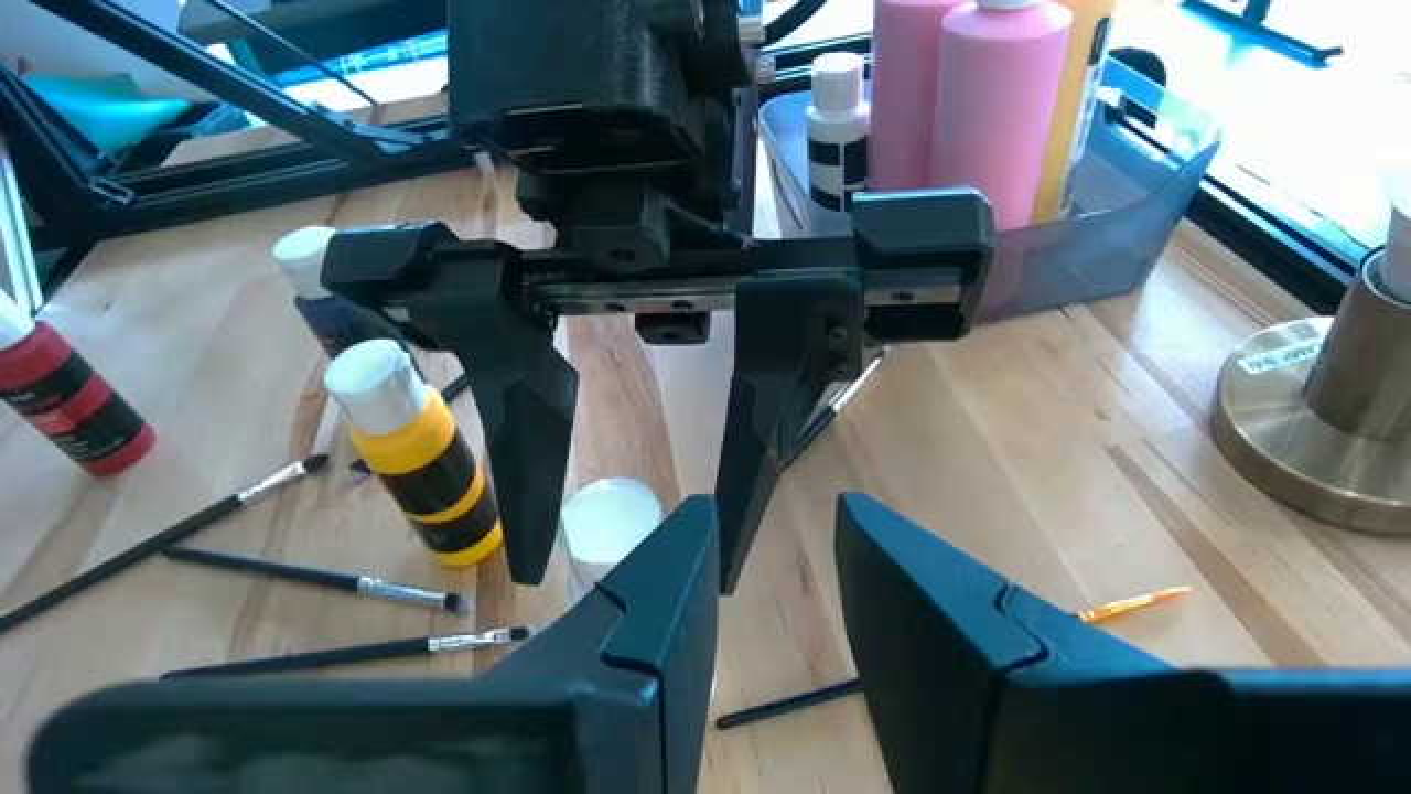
[request] To bring the white-capped small bottle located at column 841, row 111 to the white cap located at column 375, row 384, should the robot move it toward the left or the right side of the image?
A: left
B: right
[reply] A
[request] I'm curious, is the white cap located at column 375, row 384 wider than 6 cm?
A: No
B: Yes
[reply] A
[request] Take the white-capped small bottle as the reference point: in the frame, is the white cap located at column 375, row 384 up or down from it?
A: up
B: down
[reply] B
[request] Hey, can you tell me whether the white-capped small bottle is closer to the camera or farther from it than the white cap located at column 375, row 384?
A: farther
B: closer
[reply] A
